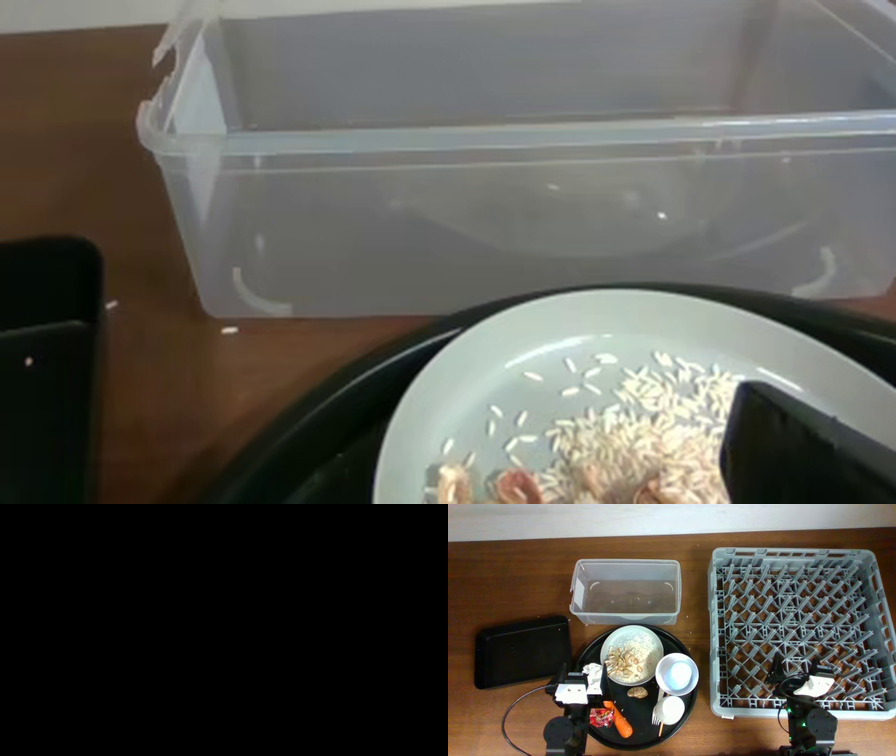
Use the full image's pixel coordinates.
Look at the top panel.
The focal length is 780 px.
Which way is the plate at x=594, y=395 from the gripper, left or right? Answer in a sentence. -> Aligning the TCP with the plate at x=594, y=395 requires a shift to the right.
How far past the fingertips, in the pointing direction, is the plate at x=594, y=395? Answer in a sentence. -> Measured along the approach axis, the fingertips are short of the plate at x=594, y=395 by 6 in.
